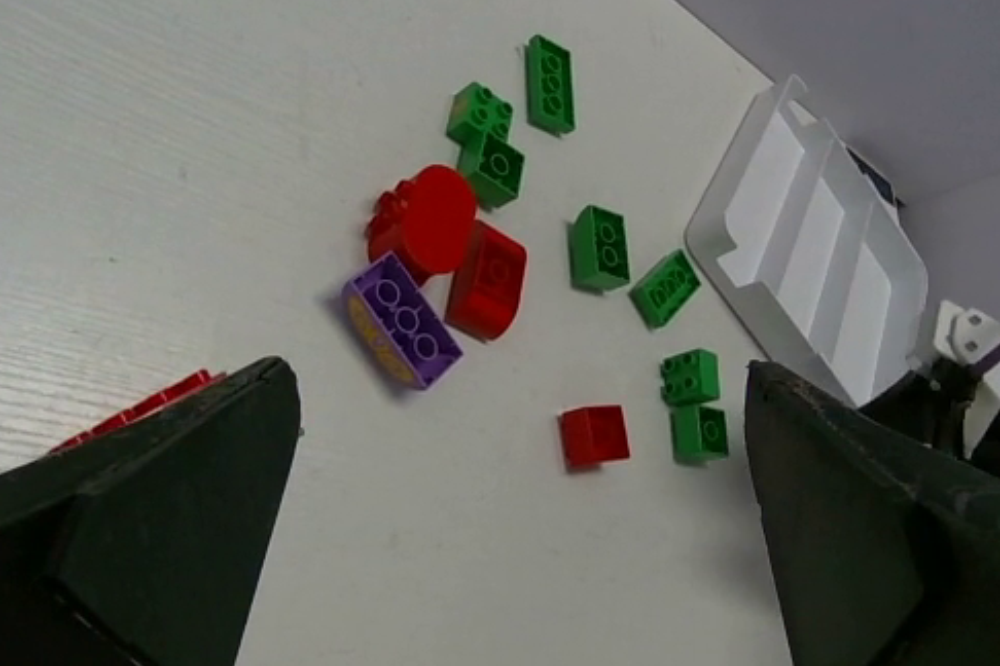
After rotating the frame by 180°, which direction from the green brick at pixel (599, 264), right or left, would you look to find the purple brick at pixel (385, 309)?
right

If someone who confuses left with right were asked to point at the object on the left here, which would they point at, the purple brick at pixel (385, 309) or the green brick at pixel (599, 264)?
the green brick

